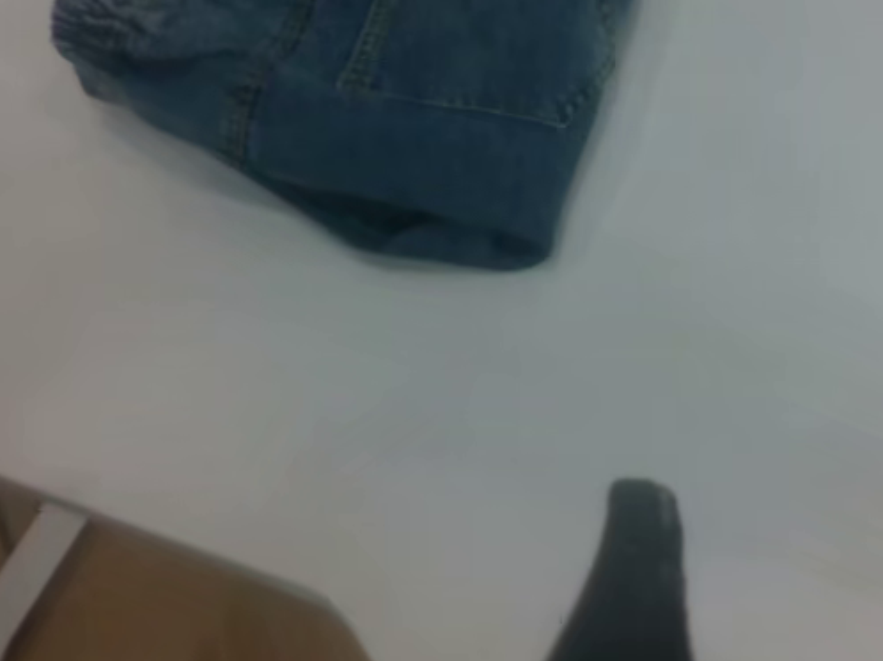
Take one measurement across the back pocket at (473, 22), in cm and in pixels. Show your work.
Actual span ≈ 12.2 cm
Edges: (372, 5), (613, 46)
Span in the image = √((613 - 372)² + (46 - 5)²) = 244 px
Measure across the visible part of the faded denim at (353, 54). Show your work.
Actual span ≈ 25.8 cm
Edges: (55, 2), (598, 97)
Span in the image = √((598 - 55)² + (97 - 2)²) = 551 px
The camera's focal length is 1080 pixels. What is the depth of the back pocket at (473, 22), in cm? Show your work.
Depth = focal length × actual span / span in the image = 1080 × 12.2 / 244 = 54.0 cm
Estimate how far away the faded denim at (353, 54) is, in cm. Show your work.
Depth = focal length × actual span / span in the image = 1080 × 25.8 / 551 = 50.6 cm
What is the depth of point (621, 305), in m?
0.488
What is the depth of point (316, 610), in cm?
41.2
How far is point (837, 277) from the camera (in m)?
0.495
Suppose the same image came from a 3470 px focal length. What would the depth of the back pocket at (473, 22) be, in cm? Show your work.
Depth = focal length × actual span / span in the image = 3470 × 12.2 / 244 = 173.5 cm
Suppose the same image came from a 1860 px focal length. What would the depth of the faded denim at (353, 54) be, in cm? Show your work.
Depth = focal length × actual span / span in the image = 1860 × 25.8 / 551 = 87.1 cm
